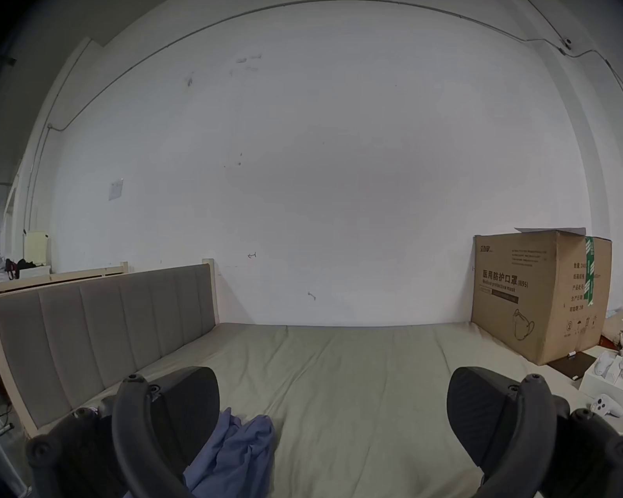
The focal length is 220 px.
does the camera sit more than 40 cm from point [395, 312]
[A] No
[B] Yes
B

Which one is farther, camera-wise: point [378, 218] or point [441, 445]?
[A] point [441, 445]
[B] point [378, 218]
B

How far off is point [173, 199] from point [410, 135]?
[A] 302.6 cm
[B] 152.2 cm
B

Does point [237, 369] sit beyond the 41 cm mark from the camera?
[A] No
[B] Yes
B

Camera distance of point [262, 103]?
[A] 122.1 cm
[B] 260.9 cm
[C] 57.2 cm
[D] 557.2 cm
A

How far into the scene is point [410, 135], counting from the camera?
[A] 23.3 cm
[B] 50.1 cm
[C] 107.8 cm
C

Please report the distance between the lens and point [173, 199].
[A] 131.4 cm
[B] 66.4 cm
A

